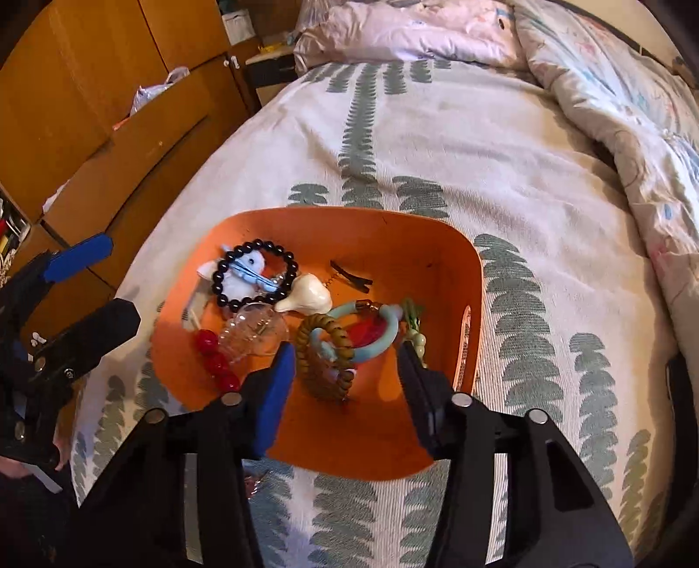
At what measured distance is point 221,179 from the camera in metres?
0.34

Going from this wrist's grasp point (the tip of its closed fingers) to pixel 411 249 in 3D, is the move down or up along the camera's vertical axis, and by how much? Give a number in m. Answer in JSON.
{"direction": "up", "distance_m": 0.058}

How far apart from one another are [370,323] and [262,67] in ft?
5.05

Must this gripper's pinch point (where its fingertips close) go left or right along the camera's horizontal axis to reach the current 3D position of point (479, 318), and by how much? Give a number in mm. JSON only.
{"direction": "right", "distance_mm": 62}

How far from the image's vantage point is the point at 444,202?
9.47 inches

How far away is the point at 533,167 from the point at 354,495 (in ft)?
1.25

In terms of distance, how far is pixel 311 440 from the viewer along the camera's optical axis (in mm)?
144

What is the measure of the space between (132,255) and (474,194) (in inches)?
40.61

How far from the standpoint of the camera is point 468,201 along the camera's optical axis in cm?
23.2

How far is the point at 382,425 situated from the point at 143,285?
0.30 m

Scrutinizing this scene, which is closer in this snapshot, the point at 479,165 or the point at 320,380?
the point at 320,380

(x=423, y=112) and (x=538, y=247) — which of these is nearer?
(x=538, y=247)

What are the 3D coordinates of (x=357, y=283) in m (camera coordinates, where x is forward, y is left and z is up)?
(0.213, -0.010, -0.002)

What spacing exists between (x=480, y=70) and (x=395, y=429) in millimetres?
756

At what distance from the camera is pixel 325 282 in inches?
8.70

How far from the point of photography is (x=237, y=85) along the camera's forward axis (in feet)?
3.80

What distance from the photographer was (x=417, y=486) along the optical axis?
0.13 meters

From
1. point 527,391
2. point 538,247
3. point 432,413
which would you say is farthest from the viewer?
point 538,247

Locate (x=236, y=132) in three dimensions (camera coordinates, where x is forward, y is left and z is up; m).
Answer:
(0.465, 0.223, 0.306)

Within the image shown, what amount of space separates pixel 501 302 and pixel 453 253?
0.06m

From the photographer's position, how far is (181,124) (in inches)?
30.28

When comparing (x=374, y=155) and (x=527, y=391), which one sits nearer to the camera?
(x=527, y=391)

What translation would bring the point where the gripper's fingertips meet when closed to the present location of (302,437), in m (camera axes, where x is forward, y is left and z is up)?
(0.015, 0.027, -0.059)

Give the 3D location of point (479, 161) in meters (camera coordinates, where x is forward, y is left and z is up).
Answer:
(0.273, -0.162, 0.143)

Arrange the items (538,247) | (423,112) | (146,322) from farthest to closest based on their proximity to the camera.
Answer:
(423,112) → (146,322) → (538,247)

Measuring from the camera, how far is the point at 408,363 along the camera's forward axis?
9.8cm

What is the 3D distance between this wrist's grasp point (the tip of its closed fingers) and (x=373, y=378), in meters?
0.06
